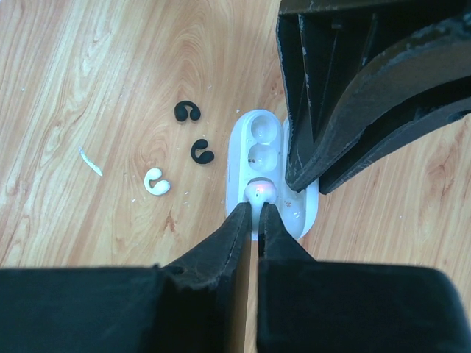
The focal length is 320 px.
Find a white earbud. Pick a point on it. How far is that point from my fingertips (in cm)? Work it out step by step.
Where the fingertips would meet: at (252, 212), depth ≈ 14.9 cm
White earbud: at (160, 189), depth ≈ 32.6 cm
Ahead = object depth − fingertip depth = 32.6 − 14.9 = 17.7 cm
Right of the fingertips ≈ -10.2 cm
Down from the fingertips ≈ -0.3 cm
Straight-line distance = √(ahead² + right² + down²) = √(17.7² + (-10.2)² + (-0.3)²) = 20.4 cm
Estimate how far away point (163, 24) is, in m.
0.327
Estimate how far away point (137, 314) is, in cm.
3.2
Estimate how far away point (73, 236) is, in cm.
30.9
